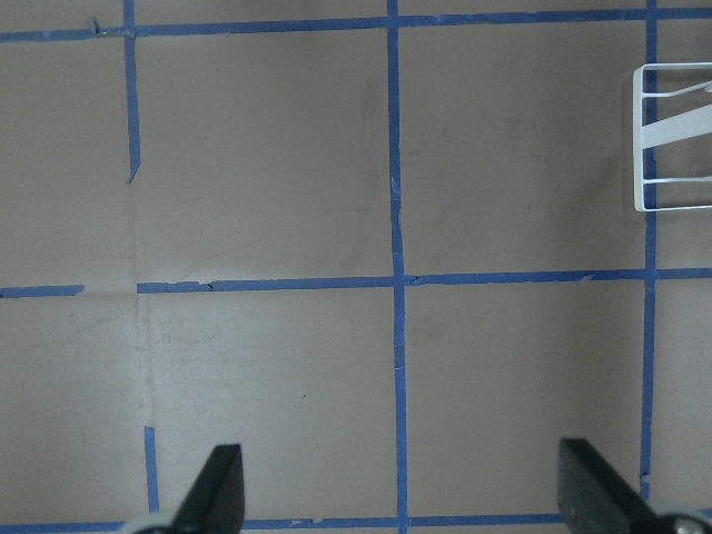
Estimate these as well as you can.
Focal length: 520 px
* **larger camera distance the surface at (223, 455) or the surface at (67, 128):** The surface at (67, 128)
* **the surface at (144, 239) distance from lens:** 0.49 metres
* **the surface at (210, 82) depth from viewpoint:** 0.48 metres
